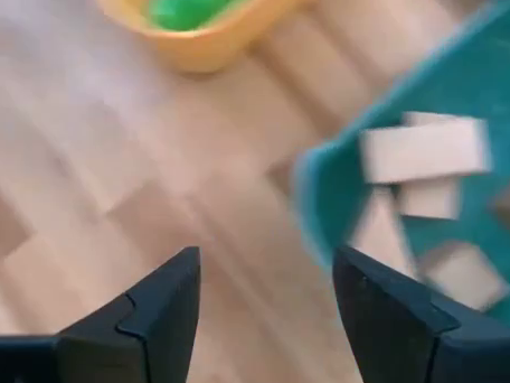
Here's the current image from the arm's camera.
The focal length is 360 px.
<question>My fingers vs the yellow bin at (198, 50): how far apart, left to right? Measure in metres. Answer in JSON. Count left as positive.</question>
<answer>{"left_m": 0.029}</answer>
<question>My fingers vs the tan block at (428, 151): how far apart, left to right? Measure in metres. Answer in JSON. Positive means left.</question>
<answer>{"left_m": -0.094}</answer>
<question>The tan block at (428, 151) — how far ahead of the fingertips along the approach axis? Measure in metres. Answer in JSON.</question>
<answer>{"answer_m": 0.097}</answer>
<question>Please report the distance between the lens and the yellow bin at (198, 50). Measure in metres. Answer in JSON.</question>
<answer>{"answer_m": 0.176}</answer>
